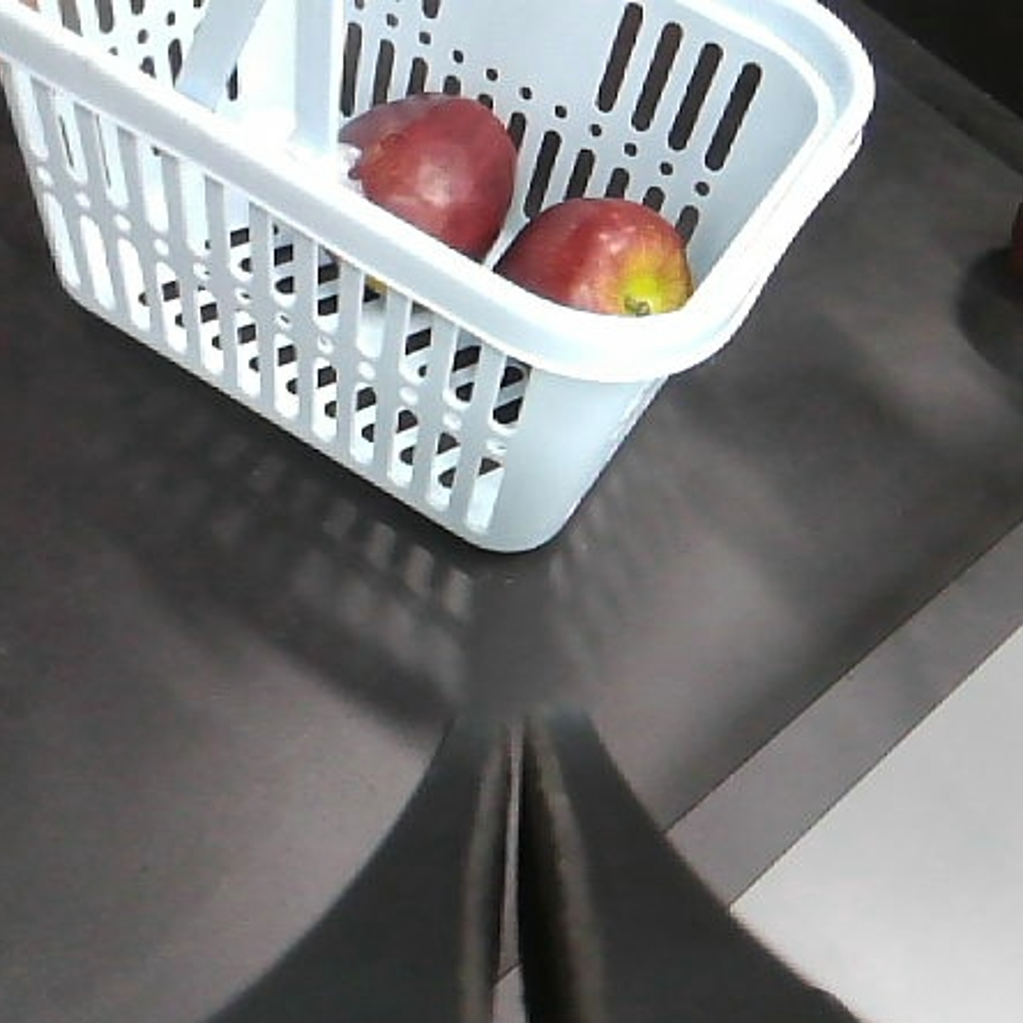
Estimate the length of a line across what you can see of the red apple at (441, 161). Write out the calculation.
Physical size ~ 6.5 cm
Edges: (361, 116), (510, 200)
Size in the image = sqrt((510 - 361)**2 + (200 - 116)**2) = 171 px
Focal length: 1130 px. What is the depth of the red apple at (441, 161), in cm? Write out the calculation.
Distance = focal length * physical size / size in the image = 1130 * 6.5 / 171 = 43.0 cm
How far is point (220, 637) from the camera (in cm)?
37.8
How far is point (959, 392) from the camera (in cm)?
51.5
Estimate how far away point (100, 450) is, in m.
0.409
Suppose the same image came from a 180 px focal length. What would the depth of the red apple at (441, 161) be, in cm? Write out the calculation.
Distance = focal length * physical size / size in the image = 180 * 6.5 / 171 = 6.8 cm
